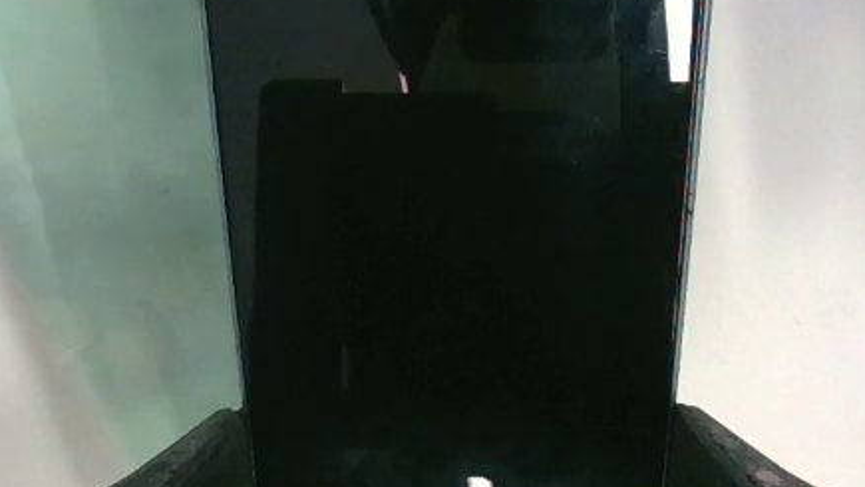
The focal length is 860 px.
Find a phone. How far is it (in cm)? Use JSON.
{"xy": [462, 303], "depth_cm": 13.0}
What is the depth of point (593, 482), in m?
0.140
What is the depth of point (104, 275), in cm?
15.9
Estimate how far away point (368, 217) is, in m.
0.126
